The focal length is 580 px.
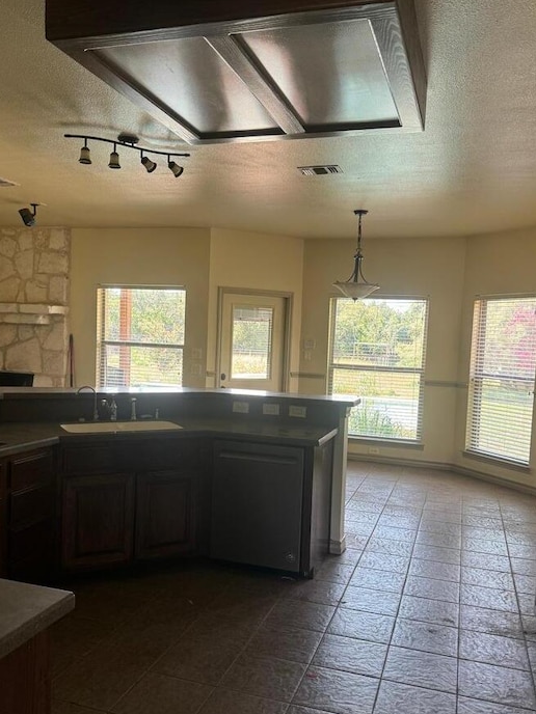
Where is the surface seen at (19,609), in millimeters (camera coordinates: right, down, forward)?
(-522, 530, 1197)

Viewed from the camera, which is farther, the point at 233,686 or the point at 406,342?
the point at 406,342

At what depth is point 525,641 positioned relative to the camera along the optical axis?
117 inches

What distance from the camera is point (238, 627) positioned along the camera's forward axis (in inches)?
117

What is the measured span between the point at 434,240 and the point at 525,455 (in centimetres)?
262

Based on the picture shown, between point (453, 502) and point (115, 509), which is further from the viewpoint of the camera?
point (453, 502)

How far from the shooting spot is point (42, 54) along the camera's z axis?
2623 millimetres

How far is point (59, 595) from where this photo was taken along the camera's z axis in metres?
1.30

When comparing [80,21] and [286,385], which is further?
[286,385]

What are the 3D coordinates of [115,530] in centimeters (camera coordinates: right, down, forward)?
(-92, 105, 347)

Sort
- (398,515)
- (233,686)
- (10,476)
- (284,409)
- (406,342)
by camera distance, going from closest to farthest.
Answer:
1. (233,686)
2. (10,476)
3. (284,409)
4. (398,515)
5. (406,342)

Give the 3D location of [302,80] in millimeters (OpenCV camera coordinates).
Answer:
(131, -1040, 2246)

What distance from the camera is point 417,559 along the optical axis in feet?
13.2

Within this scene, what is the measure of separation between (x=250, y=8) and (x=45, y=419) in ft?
9.36

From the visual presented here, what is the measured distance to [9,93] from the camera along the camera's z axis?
3079 millimetres

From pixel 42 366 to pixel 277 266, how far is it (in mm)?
3138

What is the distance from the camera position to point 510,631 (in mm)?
3061

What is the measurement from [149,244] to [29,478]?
4236mm

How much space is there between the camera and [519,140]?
135 inches

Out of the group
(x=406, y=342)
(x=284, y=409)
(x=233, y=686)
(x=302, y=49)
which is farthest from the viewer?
(x=406, y=342)

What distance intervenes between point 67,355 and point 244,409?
363 cm

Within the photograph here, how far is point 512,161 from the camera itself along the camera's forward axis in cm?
381

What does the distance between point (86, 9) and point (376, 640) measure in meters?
3.01
